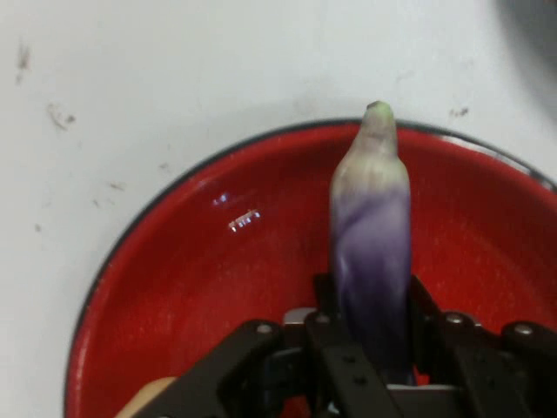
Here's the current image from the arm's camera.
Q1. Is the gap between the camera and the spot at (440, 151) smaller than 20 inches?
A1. Yes.

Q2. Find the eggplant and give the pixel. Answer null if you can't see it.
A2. (373, 235)

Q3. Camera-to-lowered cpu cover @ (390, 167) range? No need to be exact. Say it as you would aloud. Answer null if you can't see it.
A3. null

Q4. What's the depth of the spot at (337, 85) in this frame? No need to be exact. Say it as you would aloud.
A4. Ten inches.

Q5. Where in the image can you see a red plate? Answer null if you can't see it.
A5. (218, 287)

